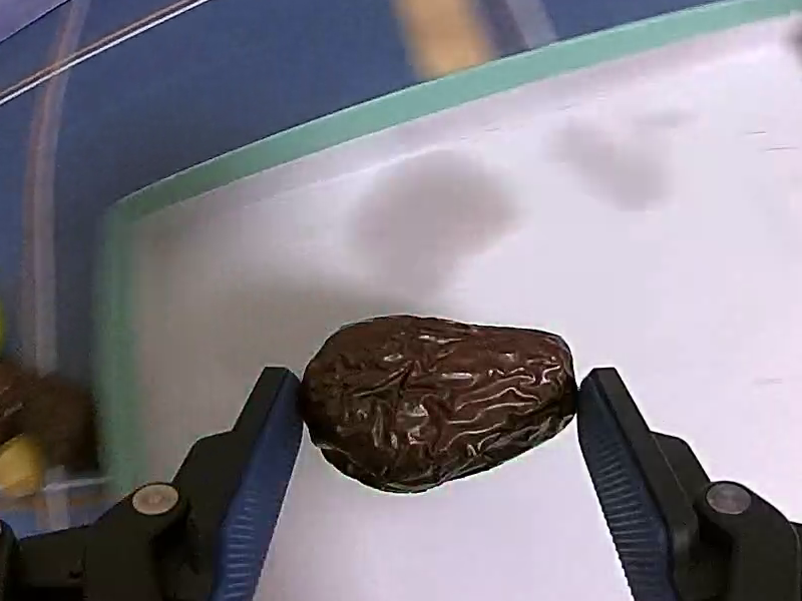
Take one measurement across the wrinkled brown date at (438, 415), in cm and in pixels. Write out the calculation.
Real size ≈ 3.1 cm
Opposite edges: (438, 319), (438, 484)
Size in pixels = 484 - 319 = 165 px
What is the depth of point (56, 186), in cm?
25.9
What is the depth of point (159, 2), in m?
0.297
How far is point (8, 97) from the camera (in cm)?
30.1
